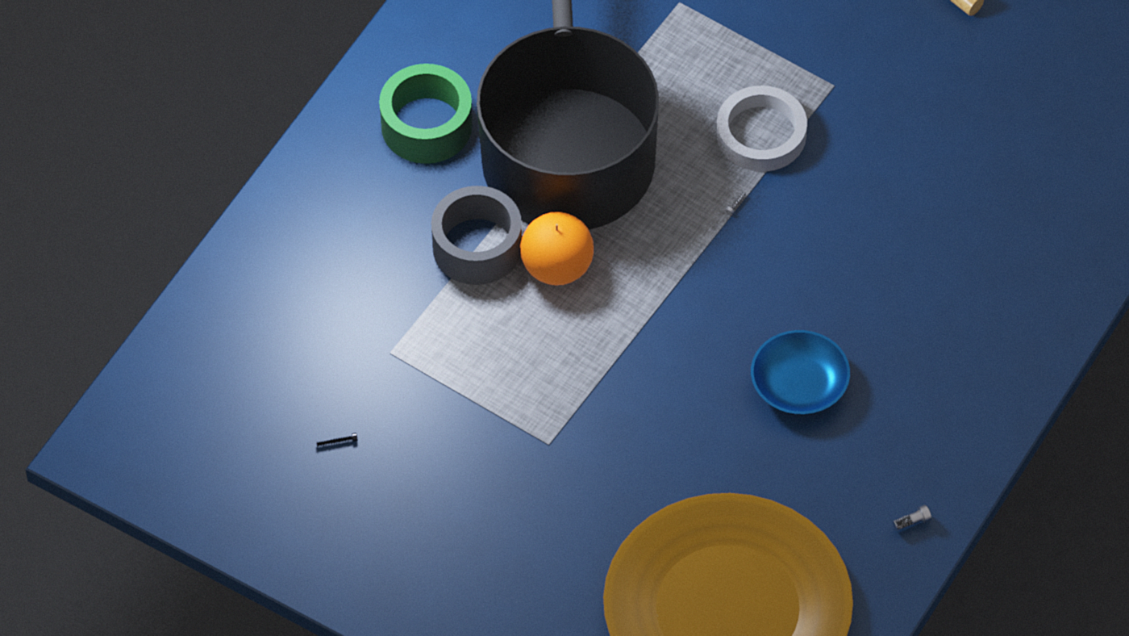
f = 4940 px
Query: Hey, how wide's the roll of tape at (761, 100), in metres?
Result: ~0.10m
